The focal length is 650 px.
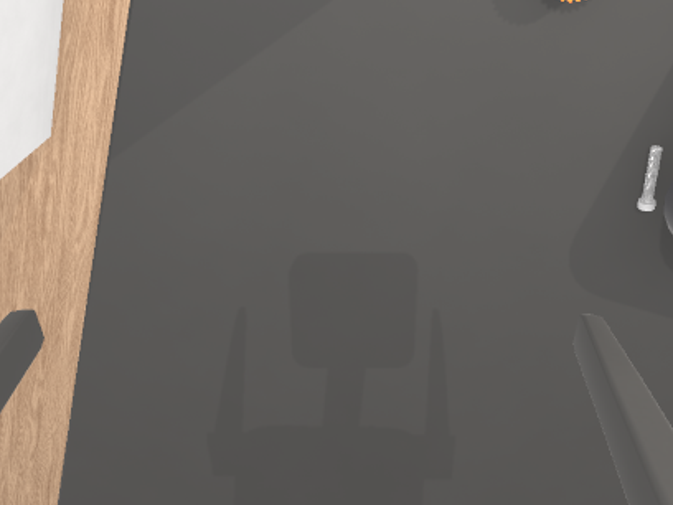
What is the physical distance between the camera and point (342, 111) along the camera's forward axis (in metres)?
0.291

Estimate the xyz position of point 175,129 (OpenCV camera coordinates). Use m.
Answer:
(-0.074, -0.057, 0.304)

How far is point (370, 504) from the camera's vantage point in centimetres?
44.2

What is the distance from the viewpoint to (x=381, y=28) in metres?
0.269

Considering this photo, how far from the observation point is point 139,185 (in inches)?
12.68

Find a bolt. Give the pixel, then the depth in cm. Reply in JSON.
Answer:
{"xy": [650, 180], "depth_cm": 28.9}

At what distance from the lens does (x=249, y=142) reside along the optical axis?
304 mm

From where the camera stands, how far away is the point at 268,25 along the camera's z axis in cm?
27.3

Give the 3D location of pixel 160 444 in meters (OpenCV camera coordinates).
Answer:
(-0.110, 0.120, 0.426)

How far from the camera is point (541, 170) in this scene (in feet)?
0.976

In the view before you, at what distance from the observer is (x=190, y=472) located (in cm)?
43.9
